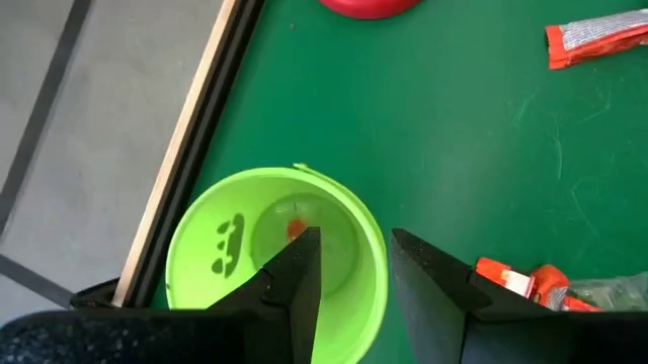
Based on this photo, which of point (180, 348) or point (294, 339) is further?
point (294, 339)

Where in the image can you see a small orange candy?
(295, 228)

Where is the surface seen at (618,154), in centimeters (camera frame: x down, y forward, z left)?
(-2.8, 29.4, -26.4)

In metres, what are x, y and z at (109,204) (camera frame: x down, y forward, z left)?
(0.076, 1.246, 0.832)

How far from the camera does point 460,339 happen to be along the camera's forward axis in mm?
62

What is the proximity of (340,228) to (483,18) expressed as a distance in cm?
24.1

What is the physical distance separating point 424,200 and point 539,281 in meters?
0.12

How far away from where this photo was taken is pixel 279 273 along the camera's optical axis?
0.07 metres

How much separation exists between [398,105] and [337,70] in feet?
0.23

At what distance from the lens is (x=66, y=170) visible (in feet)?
4.18

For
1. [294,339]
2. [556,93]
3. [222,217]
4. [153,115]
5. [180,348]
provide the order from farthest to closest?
1. [153,115]
2. [556,93]
3. [222,217]
4. [294,339]
5. [180,348]

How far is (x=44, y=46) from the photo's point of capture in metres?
1.29

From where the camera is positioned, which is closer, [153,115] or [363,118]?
[363,118]

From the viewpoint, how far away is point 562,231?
299 mm

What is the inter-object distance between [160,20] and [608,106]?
138.5 centimetres

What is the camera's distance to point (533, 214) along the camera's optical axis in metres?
0.30

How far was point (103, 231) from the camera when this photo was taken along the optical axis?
4.100ft

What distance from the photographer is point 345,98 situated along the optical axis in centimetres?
32.2
